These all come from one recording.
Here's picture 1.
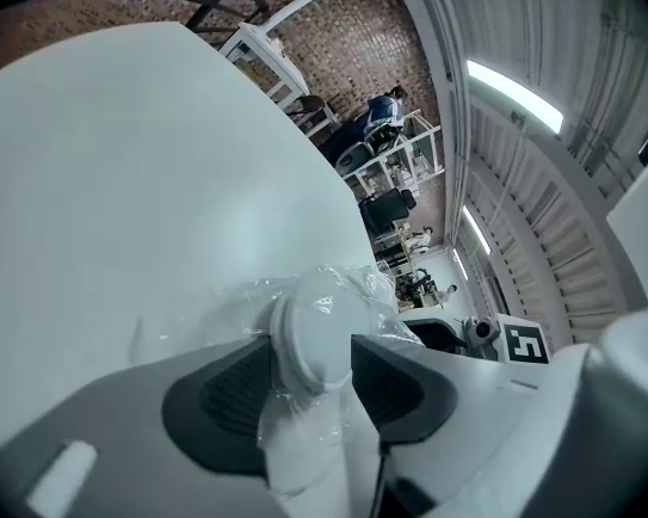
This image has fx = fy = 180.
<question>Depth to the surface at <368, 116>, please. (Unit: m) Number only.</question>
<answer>1.55</answer>
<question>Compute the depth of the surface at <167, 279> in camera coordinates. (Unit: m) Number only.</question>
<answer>0.07</answer>
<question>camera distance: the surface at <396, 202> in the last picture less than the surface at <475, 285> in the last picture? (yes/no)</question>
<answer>Yes.</answer>
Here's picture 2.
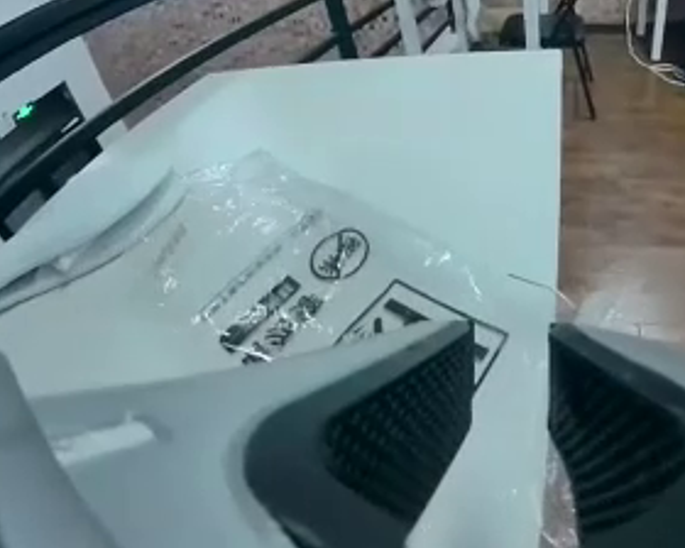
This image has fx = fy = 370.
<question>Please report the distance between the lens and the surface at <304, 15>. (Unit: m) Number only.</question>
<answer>2.84</answer>
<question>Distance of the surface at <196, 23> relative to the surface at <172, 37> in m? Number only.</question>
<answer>0.50</answer>
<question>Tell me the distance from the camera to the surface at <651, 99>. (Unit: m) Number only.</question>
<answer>1.20</answer>
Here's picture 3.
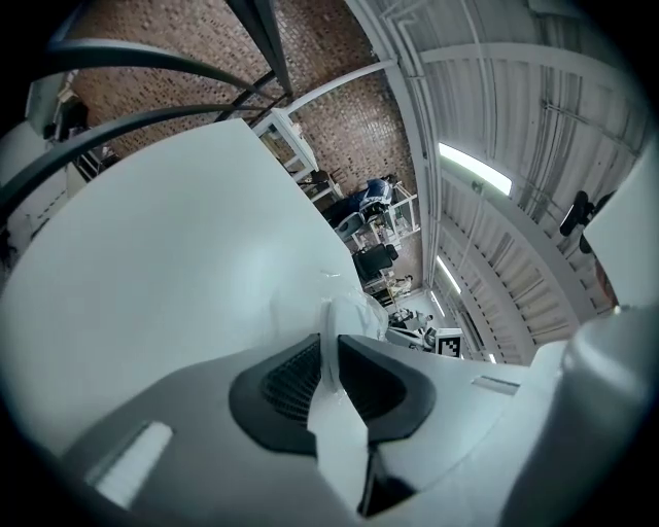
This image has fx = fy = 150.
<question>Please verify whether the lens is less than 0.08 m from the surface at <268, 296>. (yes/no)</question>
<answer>No.</answer>
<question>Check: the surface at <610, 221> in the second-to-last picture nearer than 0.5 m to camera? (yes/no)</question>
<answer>No.</answer>
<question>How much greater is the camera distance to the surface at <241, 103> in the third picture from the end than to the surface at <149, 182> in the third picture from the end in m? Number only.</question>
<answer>0.11</answer>
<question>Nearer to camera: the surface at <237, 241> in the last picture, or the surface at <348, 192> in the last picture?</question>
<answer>surface at <237, 241> in the last picture</answer>
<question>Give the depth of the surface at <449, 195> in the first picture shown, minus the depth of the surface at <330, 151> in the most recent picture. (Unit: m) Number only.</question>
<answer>1.85</answer>
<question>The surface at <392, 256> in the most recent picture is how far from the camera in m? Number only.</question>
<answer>3.00</answer>
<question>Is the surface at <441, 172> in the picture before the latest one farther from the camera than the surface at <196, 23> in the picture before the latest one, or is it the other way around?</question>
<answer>surface at <196, 23> in the picture before the latest one</answer>
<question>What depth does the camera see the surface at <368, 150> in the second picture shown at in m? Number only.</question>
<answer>0.32</answer>
